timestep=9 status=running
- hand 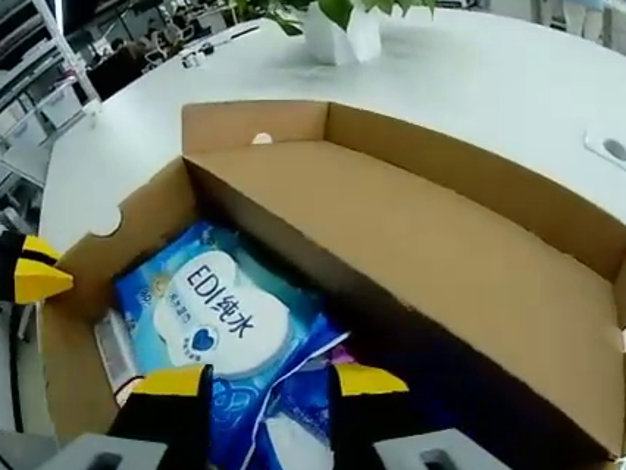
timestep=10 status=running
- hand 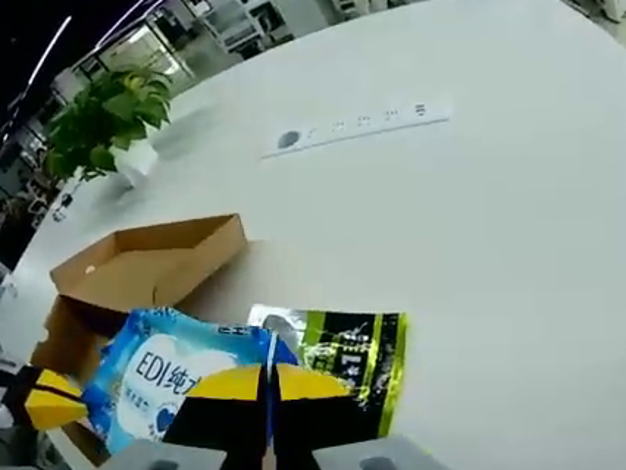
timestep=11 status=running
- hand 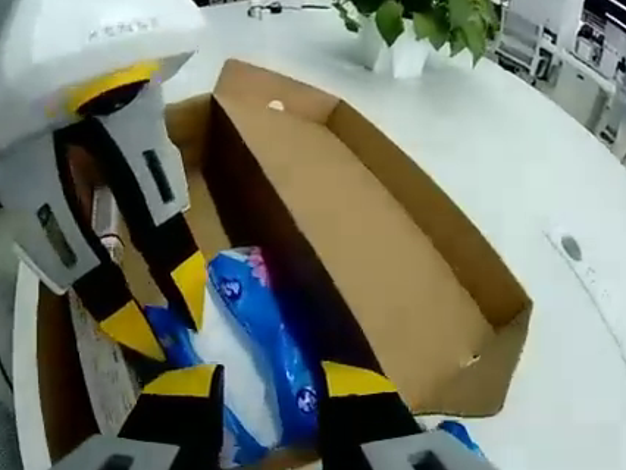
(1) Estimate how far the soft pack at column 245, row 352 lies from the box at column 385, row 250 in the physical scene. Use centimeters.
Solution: Approximately 10.7 cm
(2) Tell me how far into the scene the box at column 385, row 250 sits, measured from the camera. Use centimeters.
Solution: Approximately 19.8 cm
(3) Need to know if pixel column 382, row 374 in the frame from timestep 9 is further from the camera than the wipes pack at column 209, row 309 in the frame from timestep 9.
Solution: No
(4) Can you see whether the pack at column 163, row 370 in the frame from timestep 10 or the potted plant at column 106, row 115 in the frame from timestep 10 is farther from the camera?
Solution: The potted plant
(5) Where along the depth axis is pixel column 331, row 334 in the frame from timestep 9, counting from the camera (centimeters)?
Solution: Approximately 13.6 cm
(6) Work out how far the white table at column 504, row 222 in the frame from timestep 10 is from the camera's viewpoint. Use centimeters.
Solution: Approximately 24.9 cm
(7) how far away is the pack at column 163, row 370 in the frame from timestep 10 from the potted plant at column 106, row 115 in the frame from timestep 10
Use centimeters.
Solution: Approximately 62.8 cm
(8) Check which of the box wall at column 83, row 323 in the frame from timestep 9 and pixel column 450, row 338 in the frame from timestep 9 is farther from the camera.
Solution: The box wall at column 83, row 323 in the frame from timestep 9
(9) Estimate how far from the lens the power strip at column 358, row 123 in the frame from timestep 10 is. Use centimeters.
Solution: Approximately 42.9 cm
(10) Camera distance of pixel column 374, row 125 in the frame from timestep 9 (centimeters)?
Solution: Approximately 25.7 cm
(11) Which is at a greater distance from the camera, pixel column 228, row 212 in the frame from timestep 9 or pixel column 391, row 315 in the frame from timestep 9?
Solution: Pixel column 228, row 212 in the frame from timestep 9
